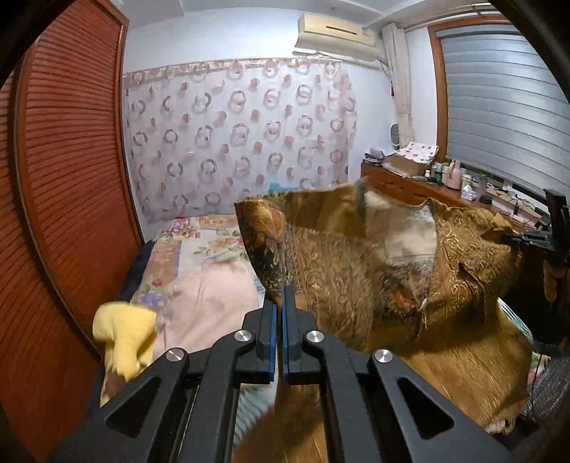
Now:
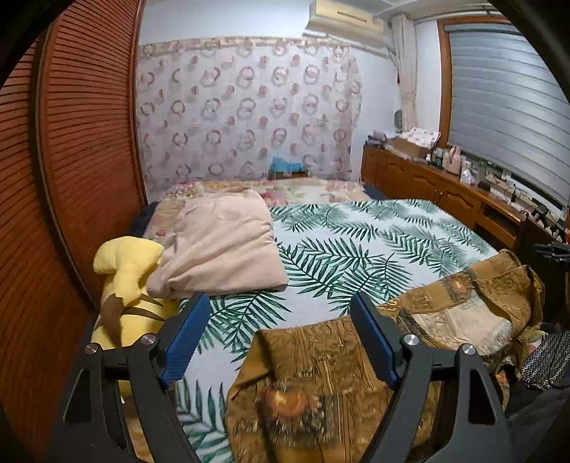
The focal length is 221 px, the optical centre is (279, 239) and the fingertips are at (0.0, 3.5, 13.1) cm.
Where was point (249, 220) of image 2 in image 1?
[234, 310]
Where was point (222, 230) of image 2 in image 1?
[207, 325]
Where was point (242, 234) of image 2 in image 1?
[227, 327]
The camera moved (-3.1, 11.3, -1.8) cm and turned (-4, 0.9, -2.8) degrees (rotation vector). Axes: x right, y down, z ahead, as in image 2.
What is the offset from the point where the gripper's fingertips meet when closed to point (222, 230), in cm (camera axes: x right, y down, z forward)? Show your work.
Same point in image 1: (207, 325)
Lens distortion: too large to triangulate
Depth by eye ≈ 31.6 cm
Right of the camera ≈ -8.3 cm
Down from the camera ≈ -1.4 cm
Offset = (right, down, depth) - fingertips = (-8.3, -1.4, 31.6) - (0.0, 3.5, 13.1) = (-8.3, -4.9, 18.5) cm
Between the fingers? no
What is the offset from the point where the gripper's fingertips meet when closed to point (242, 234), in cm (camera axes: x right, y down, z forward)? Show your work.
Same point in image 1: (227, 327)
Lens distortion: too large to triangulate
Depth by eye ≈ 31.6 cm
Right of the camera = (x - centre x) · depth / focal length = (242 - 279) · 31.6 / 221 = -5.3 cm
Down from the camera = (y - centre y) · depth / focal length = (234 - 239) · 31.6 / 221 = -0.7 cm
Offset = (right, down, depth) - fingertips = (-5.3, -0.7, 31.6) - (0.0, 3.5, 13.1) = (-5.3, -4.2, 18.5) cm
Between the fingers? no
